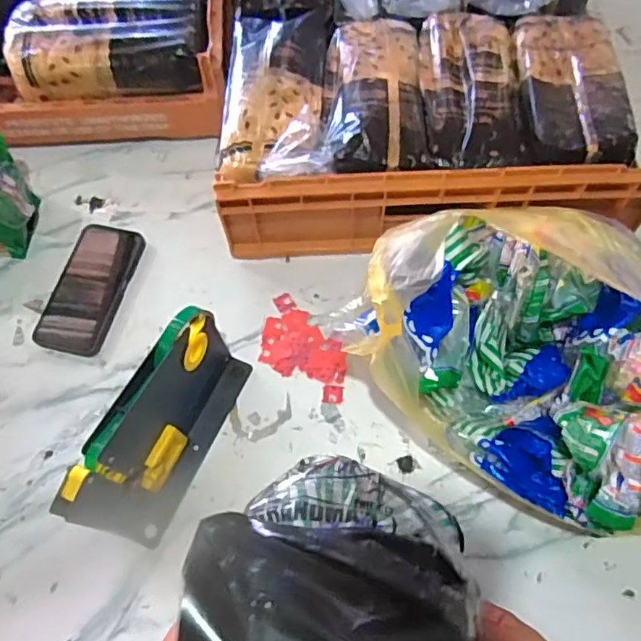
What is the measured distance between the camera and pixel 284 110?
644 mm

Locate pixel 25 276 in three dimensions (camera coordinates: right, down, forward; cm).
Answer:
(-38.0, -5.4, 75.3)

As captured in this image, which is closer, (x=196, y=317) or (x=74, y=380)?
(x=196, y=317)

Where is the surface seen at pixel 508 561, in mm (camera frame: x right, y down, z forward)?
(186, 238, 540)

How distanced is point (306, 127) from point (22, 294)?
0.42m

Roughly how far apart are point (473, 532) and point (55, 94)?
729 mm

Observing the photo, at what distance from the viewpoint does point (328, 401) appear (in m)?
0.62

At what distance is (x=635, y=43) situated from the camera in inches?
33.32

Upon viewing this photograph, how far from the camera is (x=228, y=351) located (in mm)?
645

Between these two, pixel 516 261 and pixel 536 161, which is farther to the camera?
pixel 536 161

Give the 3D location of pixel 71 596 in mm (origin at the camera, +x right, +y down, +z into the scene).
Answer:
(-243, 270, 543)

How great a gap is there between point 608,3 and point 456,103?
433 mm

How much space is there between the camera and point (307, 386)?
2.080 feet

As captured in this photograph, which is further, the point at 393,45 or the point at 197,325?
the point at 393,45

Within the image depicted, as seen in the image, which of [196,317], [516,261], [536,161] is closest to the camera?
[516,261]

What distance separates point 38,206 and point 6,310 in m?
0.14

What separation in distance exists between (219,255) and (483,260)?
12.68 inches

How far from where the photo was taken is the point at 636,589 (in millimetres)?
525

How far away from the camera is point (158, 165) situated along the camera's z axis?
81.9 cm

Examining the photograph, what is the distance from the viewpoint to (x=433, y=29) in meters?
0.72

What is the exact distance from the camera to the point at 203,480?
0.59m

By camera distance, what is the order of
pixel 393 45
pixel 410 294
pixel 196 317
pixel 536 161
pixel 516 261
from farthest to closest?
1. pixel 393 45
2. pixel 536 161
3. pixel 196 317
4. pixel 516 261
5. pixel 410 294

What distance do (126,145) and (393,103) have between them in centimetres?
43.1
